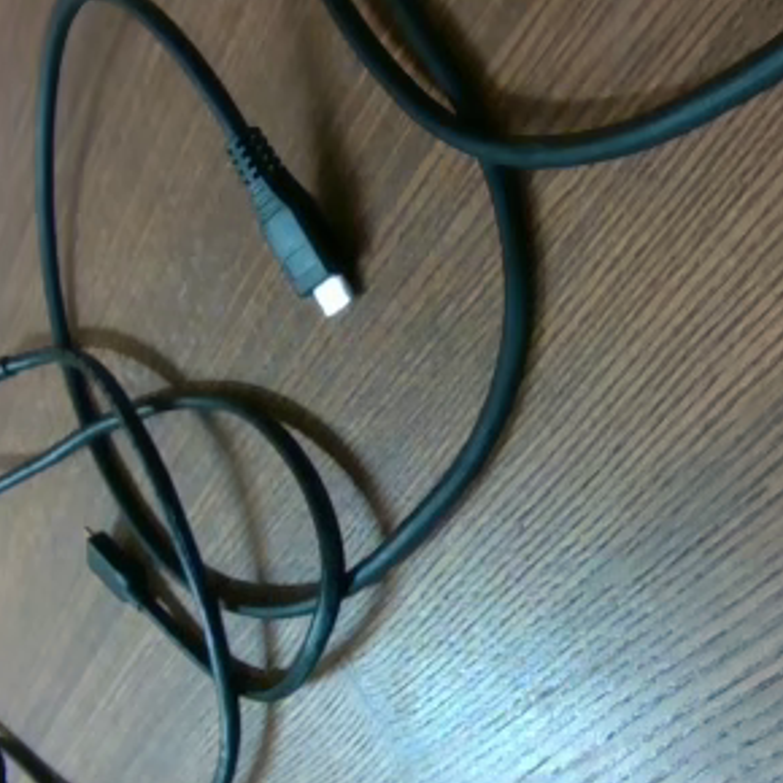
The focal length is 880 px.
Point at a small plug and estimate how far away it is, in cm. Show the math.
Location: (292, 225)
Edges: (248, 137), (337, 313)
Size in pixels = √((337 − 248)² + (313 − 137)²) = 197 px
Actual size ≈ 4.4 cm
Distance = focal length × actual size ÷ size in pixels = 880 × 4.4 ÷ 197 = 19.7 cm
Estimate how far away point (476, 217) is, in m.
0.18
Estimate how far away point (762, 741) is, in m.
0.16
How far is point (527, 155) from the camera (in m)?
0.16
